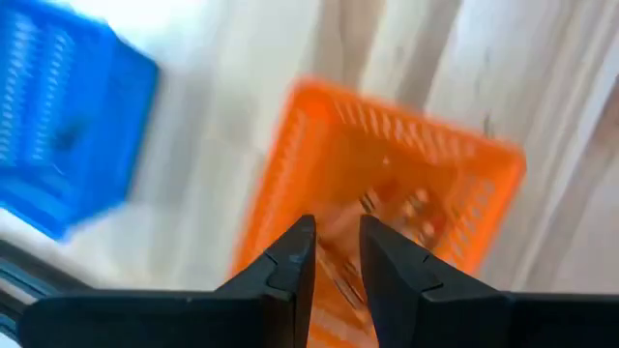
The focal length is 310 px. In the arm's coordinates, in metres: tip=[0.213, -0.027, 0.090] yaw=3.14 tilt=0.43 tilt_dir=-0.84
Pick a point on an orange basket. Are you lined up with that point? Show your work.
Orange basket: at (353, 141)
Spot straight below the gripper: (372, 200)
Offset right in the picture: about -0.012 m
Offset up in the picture: about 0.038 m
Picture right, in the arm's axes = (cos(yaw), sin(yaw)) = (cos(3.14), sin(3.14)) = (-1.000, 0.002)
Picture up, in the arm's axes = (-sin(yaw), cos(yaw)) = (-0.002, -1.000)
Move = offset right * picture right + offset up * picture up = -0.012 * (-1.000, 0.002) + 0.038 * (-0.002, -1.000) = (0.012, -0.038) m
Goal = tip + move = (0.213, -0.027) + (0.012, -0.038) = (0.225, -0.065) m
Distance to move = sqrt(0.012^2 + (-0.038)^2) = 0.040 m
Lined up (within 0.02 m)? 0.040 >= 0.02, so no
